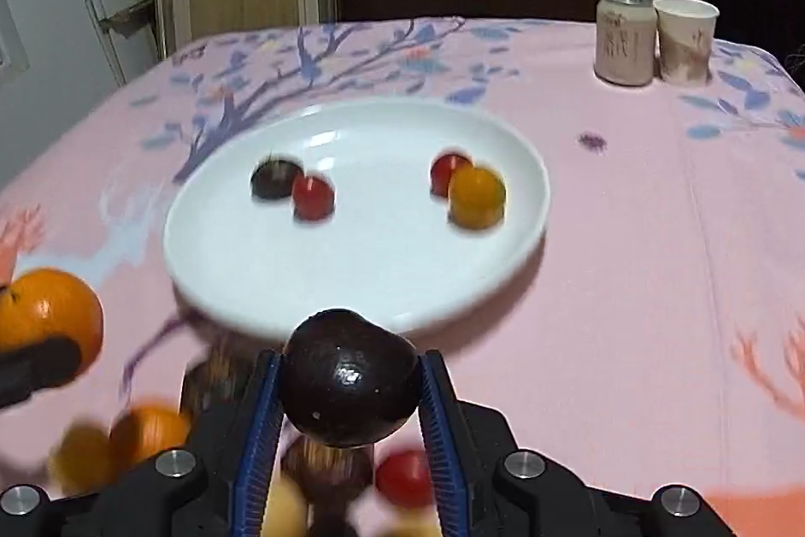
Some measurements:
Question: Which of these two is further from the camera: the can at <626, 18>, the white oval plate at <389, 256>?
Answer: can

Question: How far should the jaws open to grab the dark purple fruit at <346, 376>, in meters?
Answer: 0.031

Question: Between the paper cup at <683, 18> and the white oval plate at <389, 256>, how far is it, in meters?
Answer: 0.384

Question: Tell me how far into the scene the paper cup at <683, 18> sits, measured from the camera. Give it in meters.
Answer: 0.410

